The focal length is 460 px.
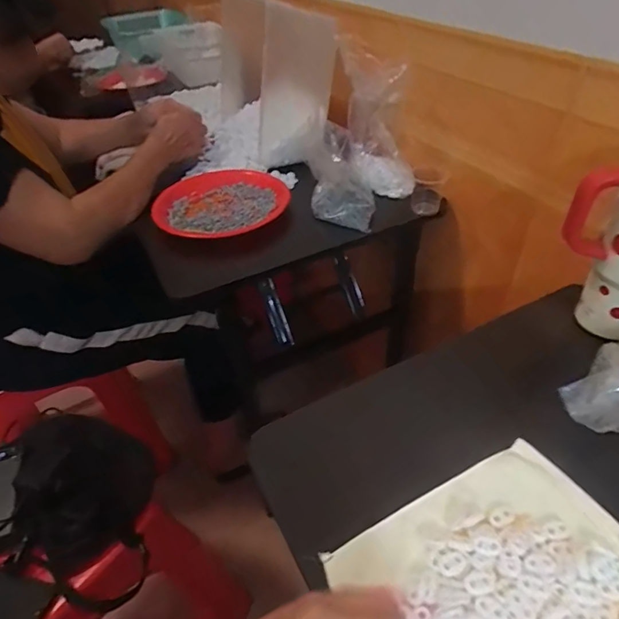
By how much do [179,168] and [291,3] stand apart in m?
0.397

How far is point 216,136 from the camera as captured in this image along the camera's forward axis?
1090mm

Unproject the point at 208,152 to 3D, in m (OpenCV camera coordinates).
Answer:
(-0.228, -0.357, 1.044)

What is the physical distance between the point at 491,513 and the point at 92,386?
38.76 inches

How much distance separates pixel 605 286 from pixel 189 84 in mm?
1318

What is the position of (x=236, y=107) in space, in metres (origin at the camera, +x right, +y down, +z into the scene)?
(-0.183, -0.509, 1.159)

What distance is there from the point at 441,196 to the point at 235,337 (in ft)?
1.819

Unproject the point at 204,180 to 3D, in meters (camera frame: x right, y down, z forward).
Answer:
(-0.208, -0.256, 0.911)

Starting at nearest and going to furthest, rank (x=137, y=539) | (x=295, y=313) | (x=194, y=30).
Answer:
(x=137, y=539), (x=295, y=313), (x=194, y=30)

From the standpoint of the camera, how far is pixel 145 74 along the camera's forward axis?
150.5 cm

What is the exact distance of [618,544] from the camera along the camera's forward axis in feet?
1.205

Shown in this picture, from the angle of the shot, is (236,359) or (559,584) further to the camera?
(236,359)

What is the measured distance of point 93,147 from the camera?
3.458ft

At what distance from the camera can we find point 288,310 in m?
1.017

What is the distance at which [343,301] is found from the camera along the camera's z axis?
1026mm

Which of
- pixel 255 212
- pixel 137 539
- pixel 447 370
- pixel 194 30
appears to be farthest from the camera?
pixel 194 30

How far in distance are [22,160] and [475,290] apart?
880 mm

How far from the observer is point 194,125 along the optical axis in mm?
978

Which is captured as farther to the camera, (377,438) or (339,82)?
(339,82)

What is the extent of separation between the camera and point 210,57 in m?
1.344

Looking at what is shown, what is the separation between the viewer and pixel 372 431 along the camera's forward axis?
56.7cm

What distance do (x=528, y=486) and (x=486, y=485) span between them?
36mm
